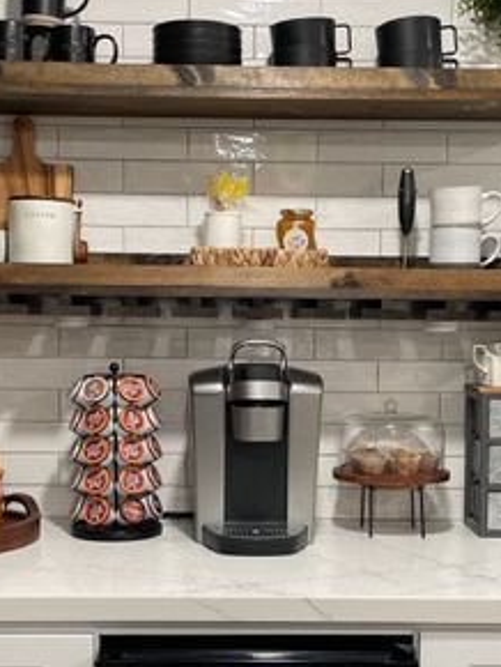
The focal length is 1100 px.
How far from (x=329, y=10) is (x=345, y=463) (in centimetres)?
100

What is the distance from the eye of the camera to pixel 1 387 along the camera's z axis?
2476mm

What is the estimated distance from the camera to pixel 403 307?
241 centimetres

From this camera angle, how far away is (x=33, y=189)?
2.42 metres

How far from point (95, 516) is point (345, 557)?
515 mm

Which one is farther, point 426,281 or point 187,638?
point 426,281

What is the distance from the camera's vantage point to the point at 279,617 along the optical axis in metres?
1.79

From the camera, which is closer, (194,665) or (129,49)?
(194,665)

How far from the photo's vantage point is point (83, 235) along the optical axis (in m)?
2.47

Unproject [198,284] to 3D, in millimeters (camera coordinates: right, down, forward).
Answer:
(-103, -97, 2214)

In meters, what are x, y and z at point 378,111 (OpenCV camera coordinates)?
(0.27, -0.46, 2.35)

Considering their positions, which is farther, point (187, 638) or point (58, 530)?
point (58, 530)

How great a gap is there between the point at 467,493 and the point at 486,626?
643 millimetres

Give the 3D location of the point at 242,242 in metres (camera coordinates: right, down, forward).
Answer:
(-0.02, -0.20, 2.42)

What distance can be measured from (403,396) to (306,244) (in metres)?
0.43

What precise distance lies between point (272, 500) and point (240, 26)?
3.44 ft

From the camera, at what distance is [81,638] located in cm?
180

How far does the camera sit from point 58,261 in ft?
7.37

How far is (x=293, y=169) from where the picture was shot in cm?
249

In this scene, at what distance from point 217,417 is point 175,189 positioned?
59 centimetres

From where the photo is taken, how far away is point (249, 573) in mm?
1954
